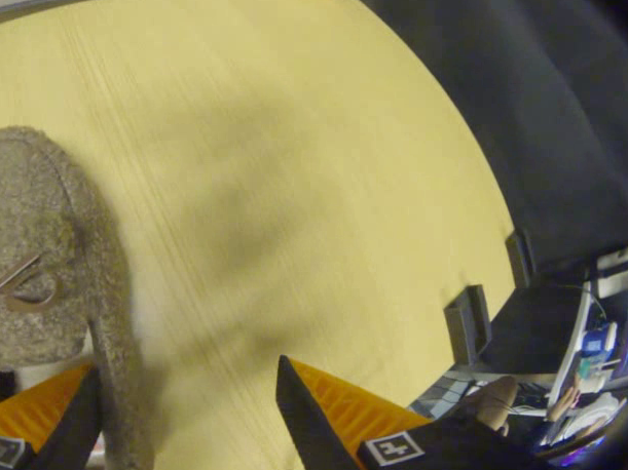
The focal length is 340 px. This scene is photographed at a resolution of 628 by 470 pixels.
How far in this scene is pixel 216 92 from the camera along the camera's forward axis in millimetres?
238

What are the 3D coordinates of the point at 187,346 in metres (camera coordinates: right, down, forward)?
(-0.069, 0.075, 0.175)

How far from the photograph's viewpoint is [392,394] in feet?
0.789

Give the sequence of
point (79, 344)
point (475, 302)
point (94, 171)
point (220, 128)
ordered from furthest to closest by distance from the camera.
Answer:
point (475, 302), point (220, 128), point (94, 171), point (79, 344)

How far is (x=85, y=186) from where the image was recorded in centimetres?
13.6

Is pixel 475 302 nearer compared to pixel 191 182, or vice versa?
pixel 191 182

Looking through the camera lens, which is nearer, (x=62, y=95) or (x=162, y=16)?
(x=62, y=95)

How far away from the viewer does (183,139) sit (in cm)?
21.2

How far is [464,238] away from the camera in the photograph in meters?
0.333

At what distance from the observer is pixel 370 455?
71 mm

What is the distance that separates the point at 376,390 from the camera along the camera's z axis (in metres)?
0.234

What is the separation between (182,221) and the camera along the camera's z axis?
0.195 m

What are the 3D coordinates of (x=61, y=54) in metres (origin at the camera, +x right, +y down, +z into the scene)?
(-0.189, -0.180, 0.181)

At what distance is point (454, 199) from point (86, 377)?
0.360 metres

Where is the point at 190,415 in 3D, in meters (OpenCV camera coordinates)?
(-0.064, 0.124, 0.164)

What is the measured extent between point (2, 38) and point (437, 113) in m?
0.492

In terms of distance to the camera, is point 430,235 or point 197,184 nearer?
point 197,184

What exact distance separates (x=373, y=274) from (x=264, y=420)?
14.2cm

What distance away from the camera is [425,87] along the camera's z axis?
0.407 meters

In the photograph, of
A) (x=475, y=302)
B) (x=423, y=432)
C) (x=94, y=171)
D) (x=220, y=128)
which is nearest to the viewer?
(x=423, y=432)

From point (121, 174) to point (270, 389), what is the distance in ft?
0.606

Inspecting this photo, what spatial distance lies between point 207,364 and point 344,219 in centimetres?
15.3

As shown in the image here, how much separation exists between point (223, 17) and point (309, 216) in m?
0.259
